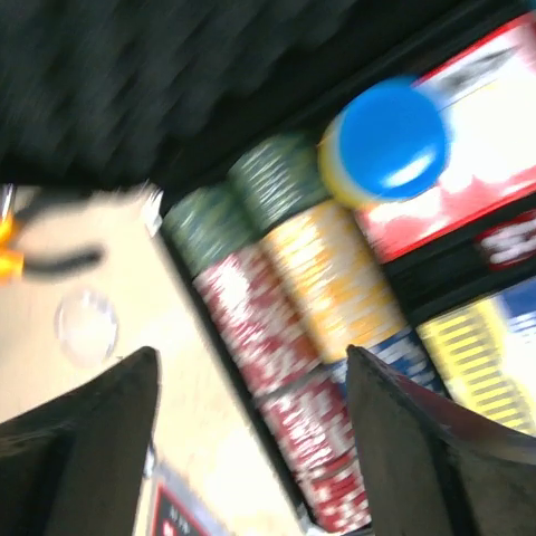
Q1. Please report the distance between the lens and the blue disc.
A. 8.0 in
B. 15.6 in
A1. A

Q2. I'd like to know the width of the blue disc.
A. 1.7 in
B. 2.6 in
A2. A

